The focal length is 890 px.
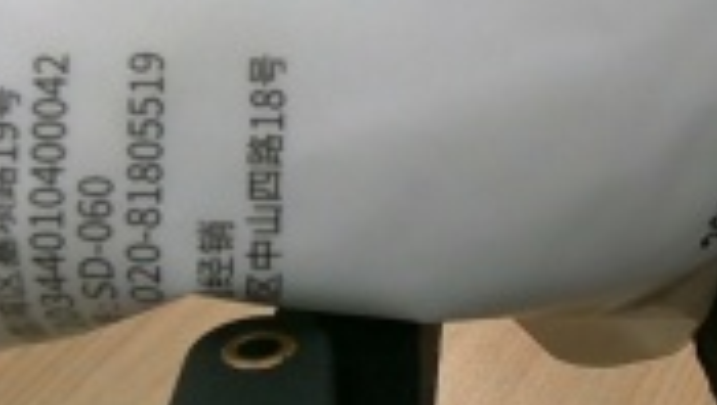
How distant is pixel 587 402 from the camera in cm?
20.8

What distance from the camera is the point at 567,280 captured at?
0.07 metres

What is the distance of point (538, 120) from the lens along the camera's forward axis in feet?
0.21

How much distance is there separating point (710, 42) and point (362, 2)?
0.085ft

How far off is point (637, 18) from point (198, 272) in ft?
0.12

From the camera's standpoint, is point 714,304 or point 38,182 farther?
point 714,304

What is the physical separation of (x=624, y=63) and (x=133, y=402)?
18.4 cm

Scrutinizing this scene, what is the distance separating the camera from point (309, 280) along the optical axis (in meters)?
0.07

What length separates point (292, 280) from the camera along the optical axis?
67 mm

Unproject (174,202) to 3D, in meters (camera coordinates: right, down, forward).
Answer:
(-0.012, 0.000, 0.063)

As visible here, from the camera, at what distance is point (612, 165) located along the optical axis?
6.5 centimetres

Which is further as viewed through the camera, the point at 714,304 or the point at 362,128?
the point at 714,304

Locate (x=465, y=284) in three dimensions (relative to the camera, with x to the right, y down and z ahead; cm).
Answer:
(0.9, 0.6, 7.0)

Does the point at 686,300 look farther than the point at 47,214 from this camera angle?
Yes

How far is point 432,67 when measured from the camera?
0.06m

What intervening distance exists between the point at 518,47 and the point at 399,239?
17 millimetres

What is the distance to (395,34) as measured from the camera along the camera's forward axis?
0.200 feet

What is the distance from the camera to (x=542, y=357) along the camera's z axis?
219 millimetres

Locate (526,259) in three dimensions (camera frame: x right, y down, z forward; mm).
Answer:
(13, 4, 69)
